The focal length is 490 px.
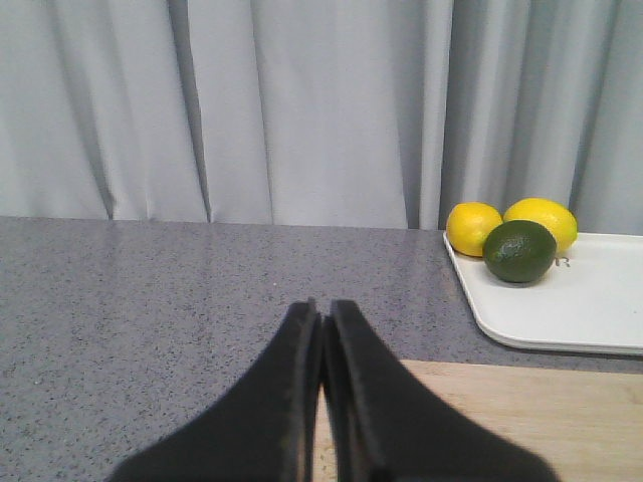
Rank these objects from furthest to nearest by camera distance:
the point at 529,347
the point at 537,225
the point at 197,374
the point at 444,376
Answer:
the point at 537,225
the point at 529,347
the point at 197,374
the point at 444,376

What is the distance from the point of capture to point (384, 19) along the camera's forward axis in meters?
0.602

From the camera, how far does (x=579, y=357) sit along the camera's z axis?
41.0cm

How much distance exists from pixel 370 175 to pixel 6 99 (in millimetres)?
484

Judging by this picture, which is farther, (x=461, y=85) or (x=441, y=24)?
(x=461, y=85)

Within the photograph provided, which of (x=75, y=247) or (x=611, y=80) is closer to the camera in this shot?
(x=75, y=247)

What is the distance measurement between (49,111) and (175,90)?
17.0cm

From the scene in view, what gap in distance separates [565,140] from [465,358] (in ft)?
1.252

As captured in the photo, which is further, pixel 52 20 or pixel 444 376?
pixel 52 20

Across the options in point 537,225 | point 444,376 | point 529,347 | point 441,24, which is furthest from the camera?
point 441,24

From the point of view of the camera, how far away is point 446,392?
0.342 metres

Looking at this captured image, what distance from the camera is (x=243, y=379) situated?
0.082 m

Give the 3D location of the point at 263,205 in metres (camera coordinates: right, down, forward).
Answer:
(-0.082, -0.019, 0.687)

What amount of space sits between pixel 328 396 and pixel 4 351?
400mm

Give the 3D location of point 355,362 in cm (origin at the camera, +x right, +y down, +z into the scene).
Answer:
(0.6, 2.6, 8.8)

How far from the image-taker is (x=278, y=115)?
656 mm

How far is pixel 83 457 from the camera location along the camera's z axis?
0.306m

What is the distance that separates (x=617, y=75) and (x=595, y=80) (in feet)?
0.096

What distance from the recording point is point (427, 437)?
0.065 meters

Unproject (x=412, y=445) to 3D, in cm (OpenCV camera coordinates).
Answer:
(1.1, 2.9, 6.3)

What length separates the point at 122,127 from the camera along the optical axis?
2.143 feet

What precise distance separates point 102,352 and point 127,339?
0.023 metres

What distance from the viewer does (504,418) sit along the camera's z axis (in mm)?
320
